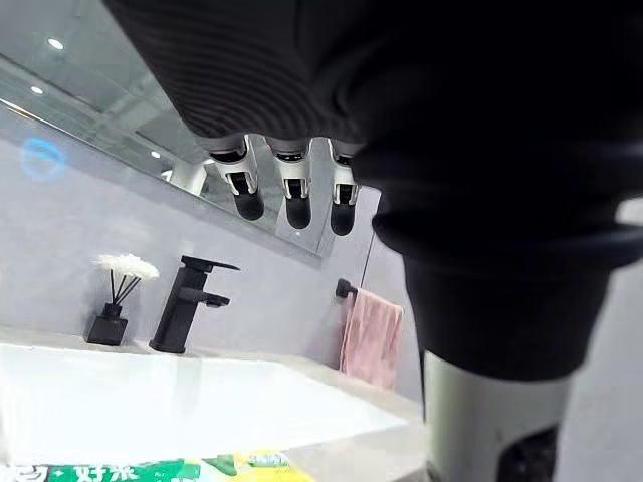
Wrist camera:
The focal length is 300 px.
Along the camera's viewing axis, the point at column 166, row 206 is 57.8 cm out.
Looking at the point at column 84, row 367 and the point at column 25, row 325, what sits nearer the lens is the point at column 84, row 367.
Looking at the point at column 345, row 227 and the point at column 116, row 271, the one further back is the point at column 116, row 271.
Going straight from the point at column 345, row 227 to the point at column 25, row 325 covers 52.1 cm.
